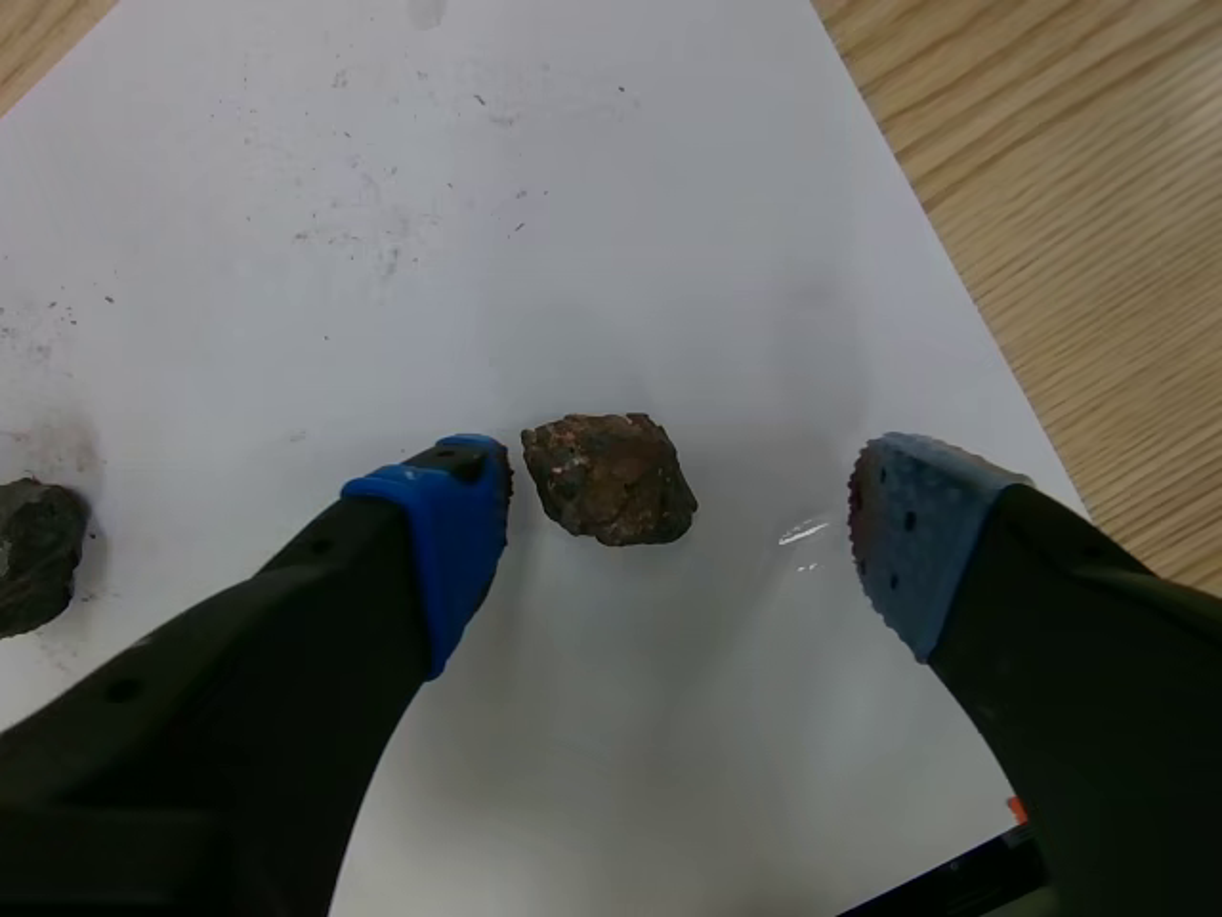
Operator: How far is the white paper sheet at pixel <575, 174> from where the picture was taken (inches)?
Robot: 4.2 inches
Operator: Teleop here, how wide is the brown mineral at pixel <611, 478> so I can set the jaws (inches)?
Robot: 0.9 inches
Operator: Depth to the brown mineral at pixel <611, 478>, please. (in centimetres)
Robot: 10.5 centimetres
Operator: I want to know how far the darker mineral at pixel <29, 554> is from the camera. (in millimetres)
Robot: 117 millimetres
